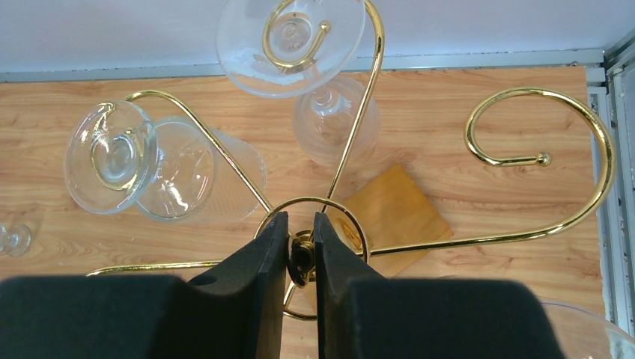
Input: From where the camera stands, is pixel column 376, row 273 or pixel column 96, row 60 closer? Use a full sentence.
Output: Of pixel column 376, row 273 and pixel column 96, row 60, the camera is closer to pixel column 376, row 273.
Input: If I'm looking through this camera, how far away is pixel column 401, row 174? Use a full sentence.
Output: The depth of pixel column 401, row 174 is 44.6 centimeters.
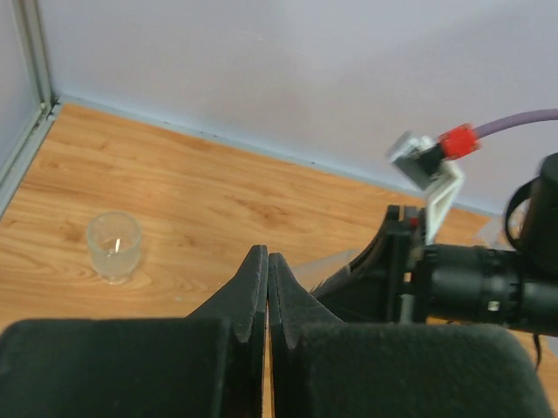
Input: If I'm looking through this camera, how far away is pixel column 139, row 54? Use a full sentence.
Output: The depth of pixel column 139, row 54 is 65.9 centimeters.
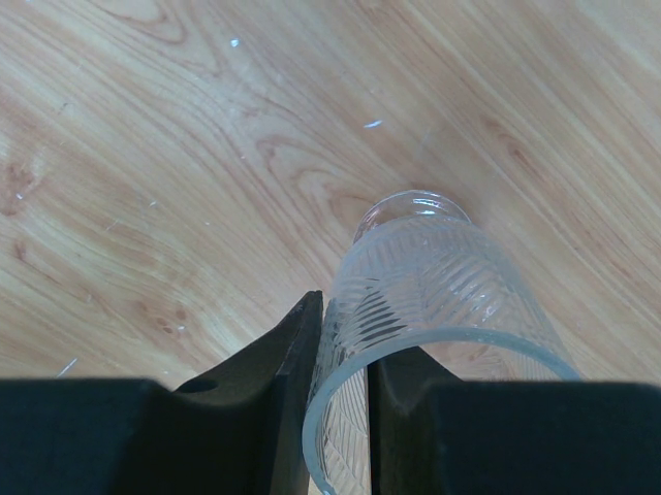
Input: If I'm looking through this camera, how far away is pixel column 179, row 253? Use a full sentence.
Output: The depth of pixel column 179, row 253 is 21.0 centimeters.
